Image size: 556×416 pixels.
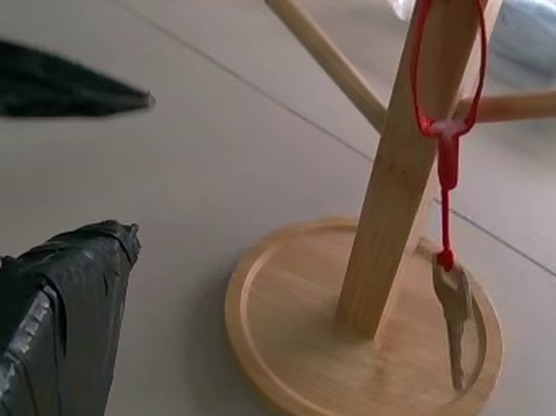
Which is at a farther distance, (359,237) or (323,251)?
(323,251)

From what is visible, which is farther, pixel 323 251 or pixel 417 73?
pixel 323 251

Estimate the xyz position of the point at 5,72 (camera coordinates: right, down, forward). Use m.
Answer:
(-0.083, -0.041, 0.193)

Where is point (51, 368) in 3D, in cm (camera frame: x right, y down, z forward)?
(-2.5, 1.8, 7.1)

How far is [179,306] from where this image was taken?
293mm

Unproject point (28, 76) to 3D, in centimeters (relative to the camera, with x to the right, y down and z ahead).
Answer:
(-7.6, -4.0, 19.4)

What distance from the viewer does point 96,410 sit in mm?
88

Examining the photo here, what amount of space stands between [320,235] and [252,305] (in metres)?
0.06

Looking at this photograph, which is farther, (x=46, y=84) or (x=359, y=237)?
(x=359, y=237)

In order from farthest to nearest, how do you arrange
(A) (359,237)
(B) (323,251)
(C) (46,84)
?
(B) (323,251) → (A) (359,237) → (C) (46,84)

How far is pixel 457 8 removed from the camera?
0.18 metres

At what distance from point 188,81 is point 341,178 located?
131 millimetres

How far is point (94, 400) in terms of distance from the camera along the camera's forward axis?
0.287ft

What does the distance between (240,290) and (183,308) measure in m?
0.03

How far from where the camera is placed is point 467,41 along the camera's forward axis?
18.9 centimetres

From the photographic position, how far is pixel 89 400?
8.5 centimetres

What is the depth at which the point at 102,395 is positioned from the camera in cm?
9.1

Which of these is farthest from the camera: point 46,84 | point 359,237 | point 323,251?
point 323,251

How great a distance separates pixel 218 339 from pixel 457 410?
10.5cm

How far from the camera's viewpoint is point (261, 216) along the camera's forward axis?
34.4 cm

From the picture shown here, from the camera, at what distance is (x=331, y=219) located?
0.33 meters

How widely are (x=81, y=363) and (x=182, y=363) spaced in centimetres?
19.8

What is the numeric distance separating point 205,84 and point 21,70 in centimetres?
24.1
